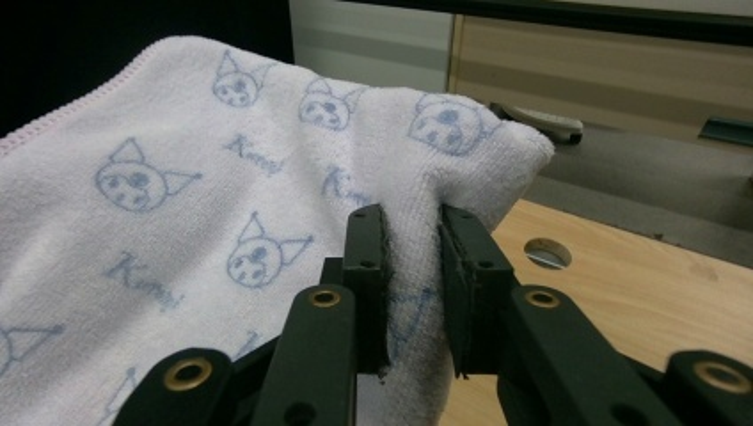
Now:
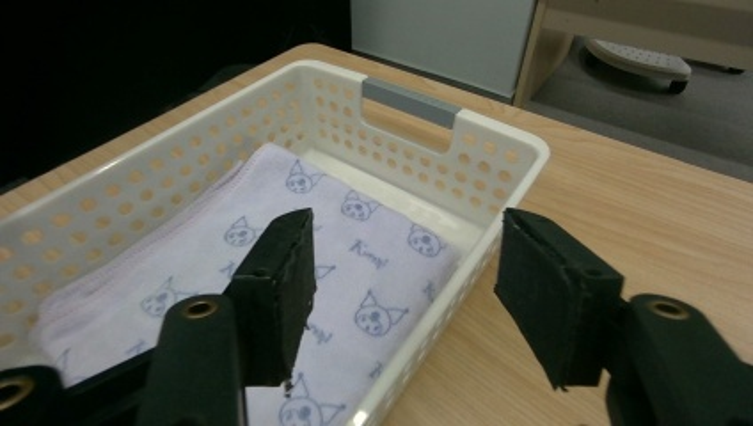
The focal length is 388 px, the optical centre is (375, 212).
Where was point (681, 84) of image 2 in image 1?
[577, 136]
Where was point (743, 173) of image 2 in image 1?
[626, 206]
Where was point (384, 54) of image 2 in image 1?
hidden
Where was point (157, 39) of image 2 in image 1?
hidden
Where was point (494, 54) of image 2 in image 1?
hidden
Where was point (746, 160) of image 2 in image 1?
[628, 196]
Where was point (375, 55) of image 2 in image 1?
hidden
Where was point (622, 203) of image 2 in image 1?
hidden
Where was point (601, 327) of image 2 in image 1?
on the gripper
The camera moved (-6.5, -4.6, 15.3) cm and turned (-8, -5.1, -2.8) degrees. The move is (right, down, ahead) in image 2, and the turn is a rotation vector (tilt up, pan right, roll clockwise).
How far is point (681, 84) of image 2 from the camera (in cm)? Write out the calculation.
Same point in image 1: (577, 136)
Lens distortion: small
Corrected for the turn = (577, 136) rotated by (8, 5.1, 2.8) degrees = (637, 84)
Shift in x = 637 - 681 = -44 px
Pixels from centre = 637 - 375 = 262 px
Depth = (focal length × move right - pixels from centre × move ahead) / shift = (388 × (-6.5) - 262 × 15.3) / (-44) = (-2522 - 4008.6) / (-44) = -6530.6 / (-44) = 148.4 cm
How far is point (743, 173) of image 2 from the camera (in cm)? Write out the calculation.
Same point in image 1: (626, 206)
Lens distortion: small
Corrected for the turn = (626, 206) rotated by (8, 5.1, 2.8) degrees = (682, 163)
Shift in x = 682 - 743 = -61 px
Pixels from centre = 682 - 375 = 307 px
Depth = (focal length × move right - pixels from centre × move ahead) / shift = (388 × (-6.5) - 307 × 15.3) / (-61) = (-2522 - 4697.1) / (-61) = -7219.1 / (-61) = 118.3 cm
